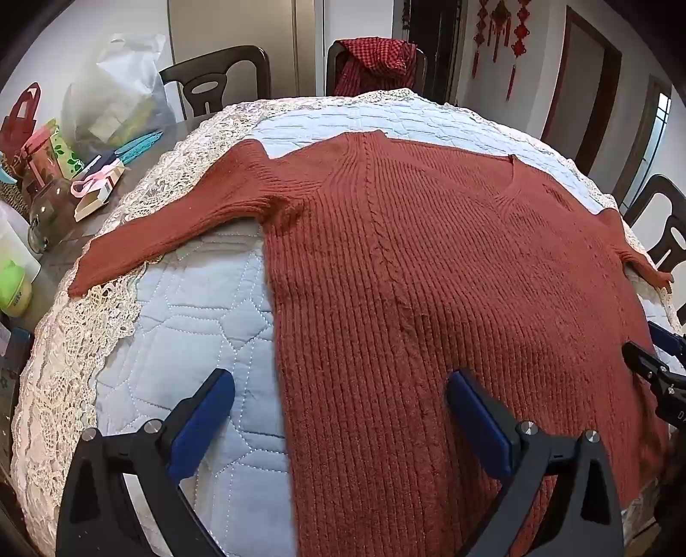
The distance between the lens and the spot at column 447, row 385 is 10.1 cm.
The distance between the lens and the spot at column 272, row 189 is 16.5 cm.
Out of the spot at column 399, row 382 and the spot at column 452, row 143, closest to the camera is the spot at column 399, row 382.
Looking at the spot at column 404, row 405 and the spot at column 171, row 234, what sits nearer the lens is the spot at column 404, row 405.
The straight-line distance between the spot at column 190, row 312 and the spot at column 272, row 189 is 9.6 cm.
